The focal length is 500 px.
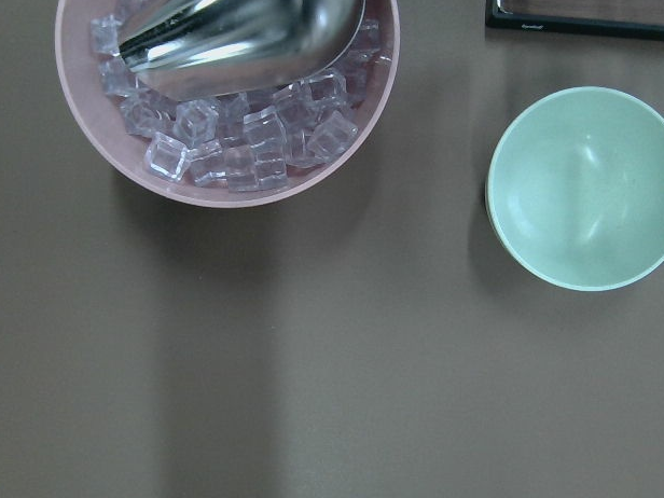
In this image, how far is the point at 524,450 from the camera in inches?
15.22

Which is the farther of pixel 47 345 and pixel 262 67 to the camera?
pixel 47 345

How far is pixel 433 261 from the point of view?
1.272ft

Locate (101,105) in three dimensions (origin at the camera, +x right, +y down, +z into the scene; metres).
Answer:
(-0.148, -0.093, 0.320)

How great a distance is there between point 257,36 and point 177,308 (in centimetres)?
21.1

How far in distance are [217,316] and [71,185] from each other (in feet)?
0.50

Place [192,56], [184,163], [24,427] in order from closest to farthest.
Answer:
[192,56] < [184,163] < [24,427]

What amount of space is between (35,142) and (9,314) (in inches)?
5.30

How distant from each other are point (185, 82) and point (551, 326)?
0.32 meters

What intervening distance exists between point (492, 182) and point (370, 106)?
94 millimetres

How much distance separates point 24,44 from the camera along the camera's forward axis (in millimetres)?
388

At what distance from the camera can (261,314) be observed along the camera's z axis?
38.7 cm

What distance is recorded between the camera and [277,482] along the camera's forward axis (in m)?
0.39

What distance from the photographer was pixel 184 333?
1.269ft

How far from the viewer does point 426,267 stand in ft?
1.27

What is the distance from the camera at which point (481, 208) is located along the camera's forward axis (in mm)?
389

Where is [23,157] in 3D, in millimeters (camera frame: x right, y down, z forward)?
(-240, -71, 387)

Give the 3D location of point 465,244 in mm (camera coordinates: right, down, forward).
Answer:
(104, -4, 388)

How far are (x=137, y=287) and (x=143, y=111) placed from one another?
0.445 ft

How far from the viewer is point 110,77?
325mm

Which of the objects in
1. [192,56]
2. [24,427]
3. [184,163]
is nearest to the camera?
[192,56]

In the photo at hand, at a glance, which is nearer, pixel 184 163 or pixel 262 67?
pixel 262 67

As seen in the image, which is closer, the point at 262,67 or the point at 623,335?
the point at 262,67
